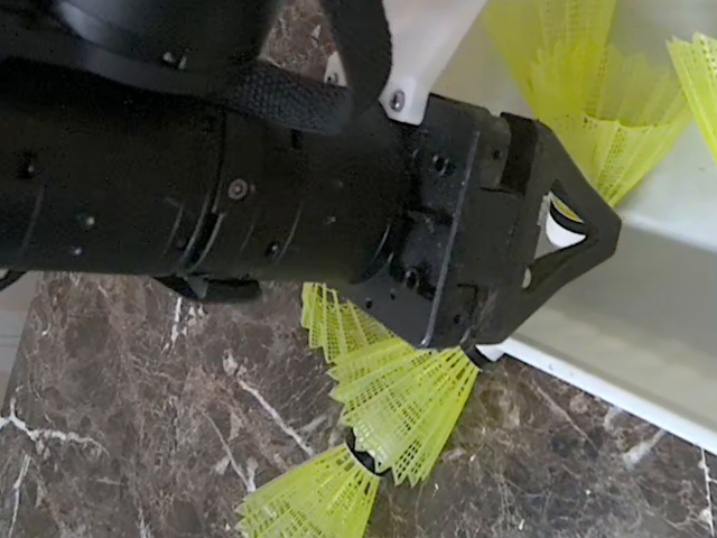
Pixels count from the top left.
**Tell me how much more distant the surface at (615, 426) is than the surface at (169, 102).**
About 0.117 m.

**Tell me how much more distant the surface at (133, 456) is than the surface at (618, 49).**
About 0.274 m.

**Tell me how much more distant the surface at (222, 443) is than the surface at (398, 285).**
About 0.278 m.

